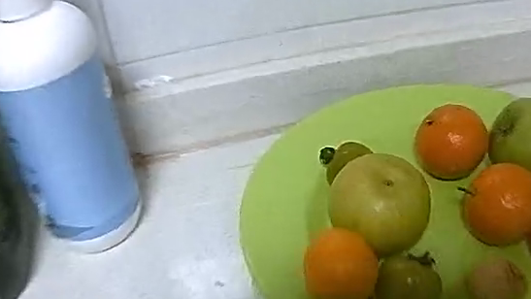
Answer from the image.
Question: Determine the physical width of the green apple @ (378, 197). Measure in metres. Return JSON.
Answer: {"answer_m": 0.047}

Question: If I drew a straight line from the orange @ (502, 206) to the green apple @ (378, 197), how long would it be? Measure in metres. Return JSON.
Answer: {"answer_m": 0.061}

